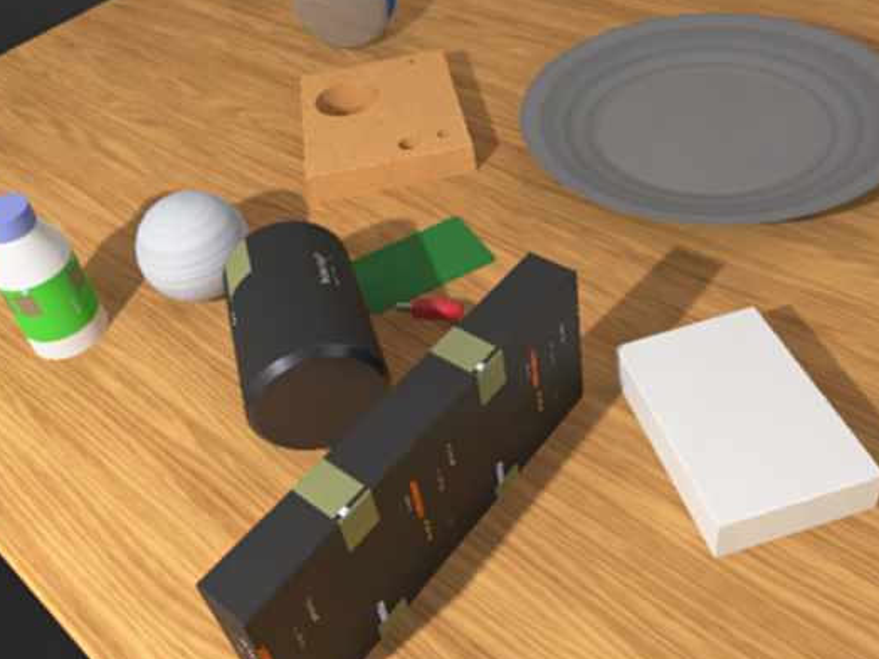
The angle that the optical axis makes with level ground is 46°.
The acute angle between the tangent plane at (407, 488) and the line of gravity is 0°.
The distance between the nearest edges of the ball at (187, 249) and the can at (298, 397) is 1.8cm.
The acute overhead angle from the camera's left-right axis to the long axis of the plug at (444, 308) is 12°.
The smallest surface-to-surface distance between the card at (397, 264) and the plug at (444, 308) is 0.7cm.
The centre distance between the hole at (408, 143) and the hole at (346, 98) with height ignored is 8.6cm.
